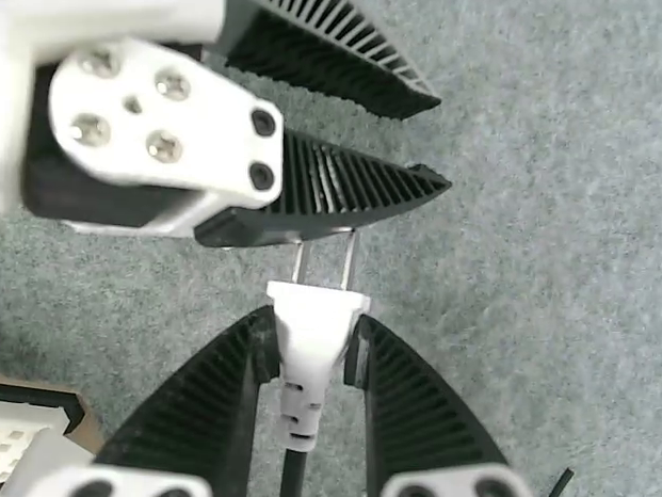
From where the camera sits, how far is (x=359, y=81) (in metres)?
0.147

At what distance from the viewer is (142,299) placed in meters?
0.241

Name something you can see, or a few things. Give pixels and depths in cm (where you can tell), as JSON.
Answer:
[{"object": "bare prongs", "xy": [348, 262]}, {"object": "white two-prong plug", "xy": [310, 339], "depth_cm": 12.8}]

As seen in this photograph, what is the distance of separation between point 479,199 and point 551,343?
10.8 centimetres

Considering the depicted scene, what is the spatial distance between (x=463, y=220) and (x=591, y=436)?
7.29 inches

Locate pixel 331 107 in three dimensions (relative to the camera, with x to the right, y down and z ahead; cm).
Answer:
(0.0, -7.0, 24.0)

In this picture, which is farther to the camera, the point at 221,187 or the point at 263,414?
the point at 263,414

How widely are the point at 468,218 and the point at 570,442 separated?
0.582ft

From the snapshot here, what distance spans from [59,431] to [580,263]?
11.79 inches

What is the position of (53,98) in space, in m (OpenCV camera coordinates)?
(-0.042, -0.023, 0.073)

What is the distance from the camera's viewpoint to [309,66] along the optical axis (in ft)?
0.451

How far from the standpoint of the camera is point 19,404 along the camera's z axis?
0.235m

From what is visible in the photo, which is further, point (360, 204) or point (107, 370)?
point (107, 370)

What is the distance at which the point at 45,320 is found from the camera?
0.234m

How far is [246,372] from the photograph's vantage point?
0.107 meters

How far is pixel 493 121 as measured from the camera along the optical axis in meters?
0.259

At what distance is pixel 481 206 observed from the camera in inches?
10.63

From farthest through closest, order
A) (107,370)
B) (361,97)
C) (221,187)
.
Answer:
1. (107,370)
2. (361,97)
3. (221,187)
